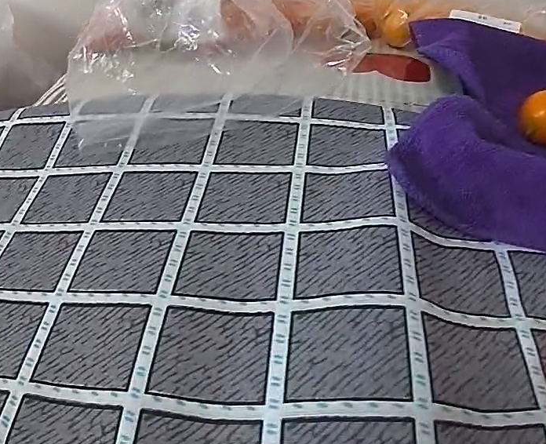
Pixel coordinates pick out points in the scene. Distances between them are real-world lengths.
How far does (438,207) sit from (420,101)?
126 millimetres

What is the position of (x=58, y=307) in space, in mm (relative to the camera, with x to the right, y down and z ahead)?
(-79, 27, 163)

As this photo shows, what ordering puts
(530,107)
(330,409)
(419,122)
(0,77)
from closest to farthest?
(330,409) → (419,122) → (530,107) → (0,77)

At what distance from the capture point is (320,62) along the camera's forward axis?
25.8 cm

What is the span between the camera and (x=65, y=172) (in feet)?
0.746

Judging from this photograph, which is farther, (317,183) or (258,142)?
(258,142)

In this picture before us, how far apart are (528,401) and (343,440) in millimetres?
60

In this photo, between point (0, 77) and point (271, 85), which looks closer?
point (271, 85)

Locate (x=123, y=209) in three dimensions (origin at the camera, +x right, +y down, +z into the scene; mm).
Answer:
(-65, -8, 204)

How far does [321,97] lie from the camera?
26.4cm

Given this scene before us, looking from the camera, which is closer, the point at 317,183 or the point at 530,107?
the point at 317,183

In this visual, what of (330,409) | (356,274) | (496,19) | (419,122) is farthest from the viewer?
(496,19)

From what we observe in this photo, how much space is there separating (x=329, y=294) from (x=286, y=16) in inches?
8.00

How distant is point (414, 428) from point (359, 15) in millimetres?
351

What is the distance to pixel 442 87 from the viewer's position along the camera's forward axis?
306 millimetres

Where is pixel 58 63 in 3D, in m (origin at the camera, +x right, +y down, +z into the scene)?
(-0.258, -0.201, 0.519)

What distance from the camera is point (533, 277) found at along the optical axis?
16.5 centimetres

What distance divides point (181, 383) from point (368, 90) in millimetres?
228

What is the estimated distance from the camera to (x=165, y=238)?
0.187 m

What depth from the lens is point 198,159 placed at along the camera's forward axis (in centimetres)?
22.6

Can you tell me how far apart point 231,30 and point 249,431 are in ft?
0.796

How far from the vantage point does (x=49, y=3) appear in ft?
1.567

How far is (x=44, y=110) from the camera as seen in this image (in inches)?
10.25
